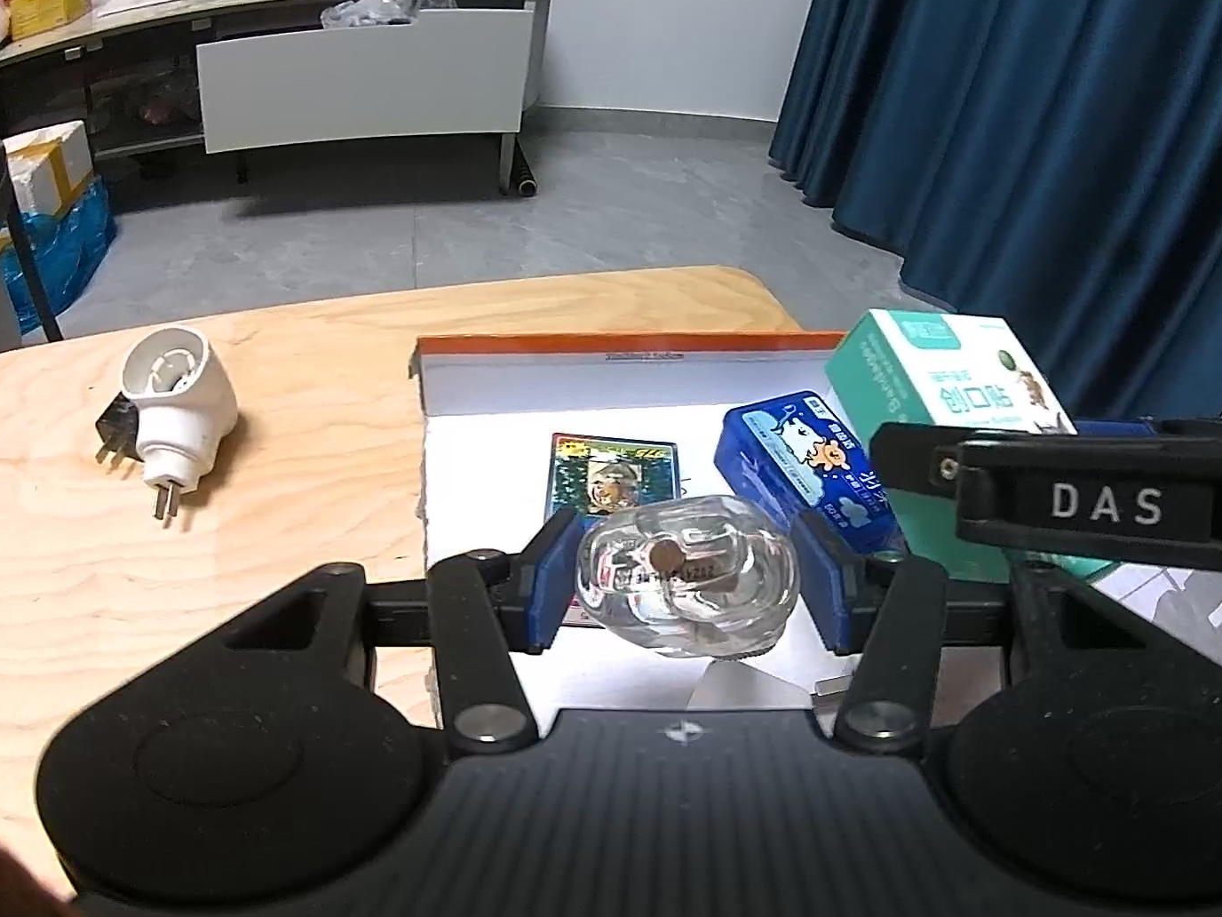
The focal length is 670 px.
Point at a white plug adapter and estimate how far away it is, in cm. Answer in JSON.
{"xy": [175, 381], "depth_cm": 23.8}
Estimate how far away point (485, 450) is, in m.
0.302
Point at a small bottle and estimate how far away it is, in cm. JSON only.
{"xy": [698, 574], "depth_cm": 12.8}
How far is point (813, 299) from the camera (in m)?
1.211
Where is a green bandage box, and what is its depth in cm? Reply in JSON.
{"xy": [905, 365], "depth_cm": 18.1}
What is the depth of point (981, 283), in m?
1.119
